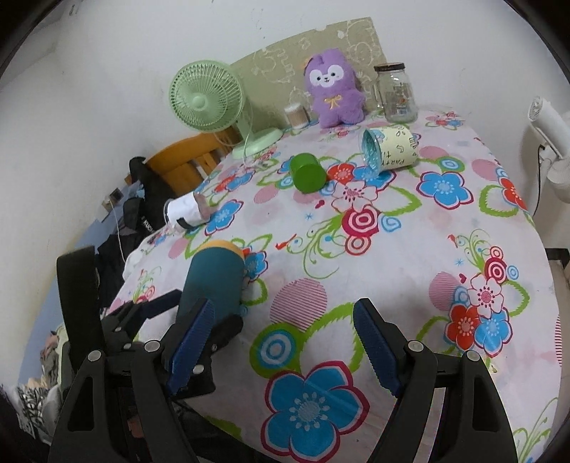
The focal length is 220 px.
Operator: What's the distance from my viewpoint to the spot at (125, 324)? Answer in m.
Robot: 0.148 m
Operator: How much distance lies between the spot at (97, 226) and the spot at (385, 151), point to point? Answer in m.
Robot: 1.531 m
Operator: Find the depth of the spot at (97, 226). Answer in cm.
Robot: 102.2 cm
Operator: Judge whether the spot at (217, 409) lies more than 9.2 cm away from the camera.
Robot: yes
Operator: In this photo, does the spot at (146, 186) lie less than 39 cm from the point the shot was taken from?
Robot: no
